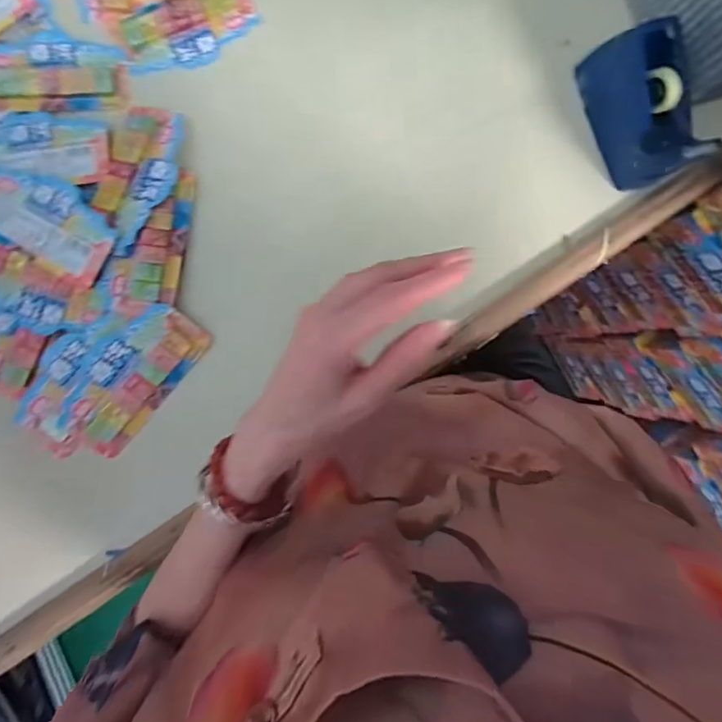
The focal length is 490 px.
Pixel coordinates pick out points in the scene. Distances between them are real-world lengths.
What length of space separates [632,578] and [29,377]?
1.620 feet

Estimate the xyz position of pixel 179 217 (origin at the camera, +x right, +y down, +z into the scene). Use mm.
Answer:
(-178, -143, 453)

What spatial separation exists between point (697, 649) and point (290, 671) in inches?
5.46

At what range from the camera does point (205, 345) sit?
466mm

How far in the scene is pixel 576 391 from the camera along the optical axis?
43.25 inches

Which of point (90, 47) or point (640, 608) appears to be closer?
point (640, 608)

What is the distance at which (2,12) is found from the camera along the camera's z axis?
42.9 centimetres

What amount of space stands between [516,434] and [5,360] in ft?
1.514

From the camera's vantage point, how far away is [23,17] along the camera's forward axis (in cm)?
43.4

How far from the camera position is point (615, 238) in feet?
1.564

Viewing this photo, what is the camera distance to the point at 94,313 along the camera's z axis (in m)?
0.450

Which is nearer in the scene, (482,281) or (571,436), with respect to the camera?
(571,436)

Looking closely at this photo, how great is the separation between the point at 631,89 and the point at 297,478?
1.440 feet

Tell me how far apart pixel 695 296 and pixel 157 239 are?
0.631 meters

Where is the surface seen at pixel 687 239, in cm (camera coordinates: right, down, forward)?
(36.2, -14.3, 55.0)

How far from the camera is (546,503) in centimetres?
25.1

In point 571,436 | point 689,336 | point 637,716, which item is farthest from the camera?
point 689,336

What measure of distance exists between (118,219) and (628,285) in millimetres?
683

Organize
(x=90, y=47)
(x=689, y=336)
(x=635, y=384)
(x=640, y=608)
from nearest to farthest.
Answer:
(x=640, y=608)
(x=90, y=47)
(x=689, y=336)
(x=635, y=384)

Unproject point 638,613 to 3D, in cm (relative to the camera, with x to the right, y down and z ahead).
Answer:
(9.6, 8.4, 19.0)

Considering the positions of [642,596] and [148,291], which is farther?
[148,291]

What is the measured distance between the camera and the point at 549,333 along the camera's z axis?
1054mm

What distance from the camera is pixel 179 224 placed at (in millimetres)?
454
